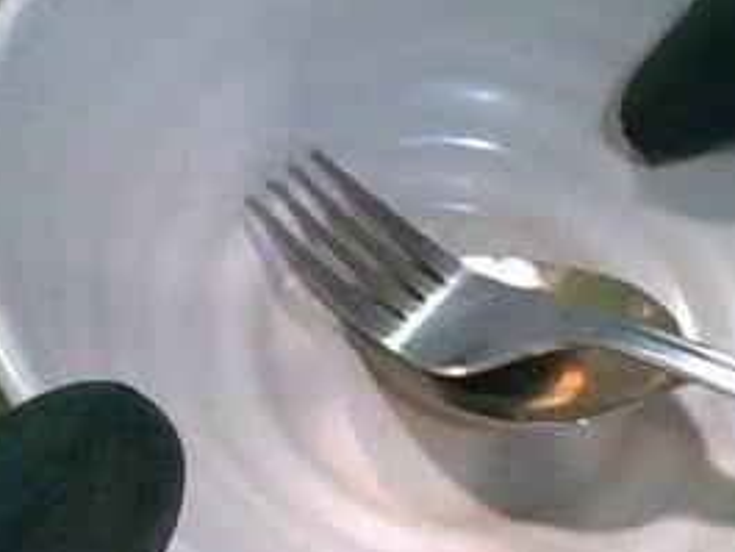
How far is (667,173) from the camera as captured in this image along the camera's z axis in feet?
0.737

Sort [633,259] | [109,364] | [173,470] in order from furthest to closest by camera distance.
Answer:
[633,259], [109,364], [173,470]

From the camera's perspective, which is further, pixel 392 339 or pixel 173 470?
pixel 392 339

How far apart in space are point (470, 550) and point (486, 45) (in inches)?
4.13

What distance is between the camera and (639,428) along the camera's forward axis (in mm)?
208

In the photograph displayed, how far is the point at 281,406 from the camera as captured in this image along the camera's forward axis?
0.208 meters

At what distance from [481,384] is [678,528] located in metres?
0.042

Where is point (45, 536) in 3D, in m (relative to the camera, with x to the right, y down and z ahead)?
(-0.021, 0.017, 0.076)

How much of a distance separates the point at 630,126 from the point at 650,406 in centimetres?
5.5

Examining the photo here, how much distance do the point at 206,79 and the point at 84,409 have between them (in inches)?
5.31

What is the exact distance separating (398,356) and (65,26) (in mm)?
79

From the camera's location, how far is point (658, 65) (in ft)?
0.707

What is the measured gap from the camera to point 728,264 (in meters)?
0.216

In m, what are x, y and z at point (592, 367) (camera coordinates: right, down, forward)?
(0.038, 0.016, 0.192)

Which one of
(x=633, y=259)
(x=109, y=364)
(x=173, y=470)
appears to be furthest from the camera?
(x=633, y=259)

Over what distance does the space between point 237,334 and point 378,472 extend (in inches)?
1.46

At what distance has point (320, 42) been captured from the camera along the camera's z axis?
23.2cm

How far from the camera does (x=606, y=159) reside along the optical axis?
0.756 feet

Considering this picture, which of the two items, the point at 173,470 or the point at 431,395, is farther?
the point at 431,395

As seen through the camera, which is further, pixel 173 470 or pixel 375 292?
pixel 375 292

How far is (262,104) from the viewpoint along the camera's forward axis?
229 millimetres

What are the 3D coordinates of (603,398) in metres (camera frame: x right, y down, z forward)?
(0.041, 0.021, 0.192)

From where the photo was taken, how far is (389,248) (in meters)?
0.216
